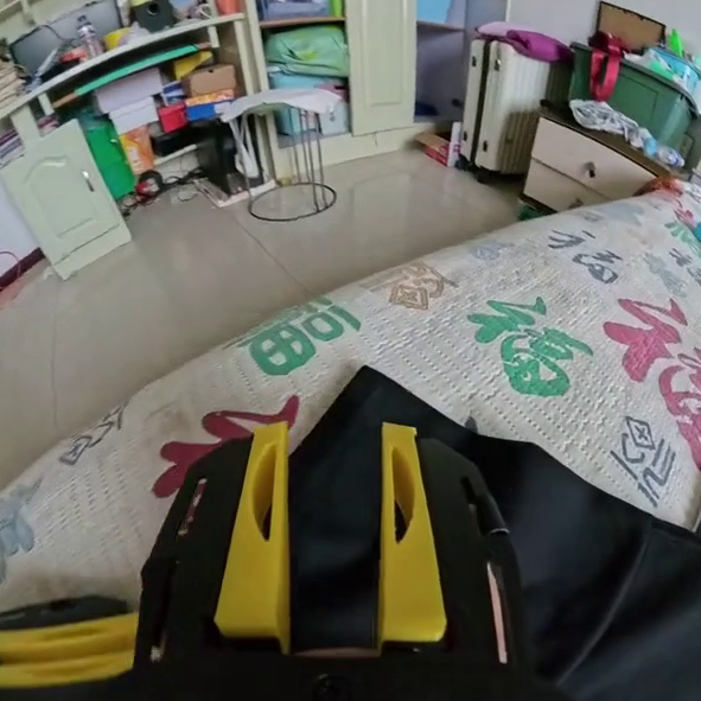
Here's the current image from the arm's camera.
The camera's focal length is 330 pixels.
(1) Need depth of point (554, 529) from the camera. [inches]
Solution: ~6.2 inches
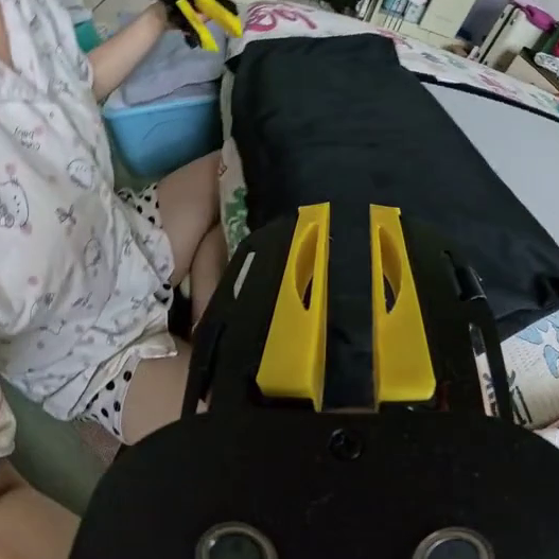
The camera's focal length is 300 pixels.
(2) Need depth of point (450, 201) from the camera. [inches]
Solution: ~12.2 inches
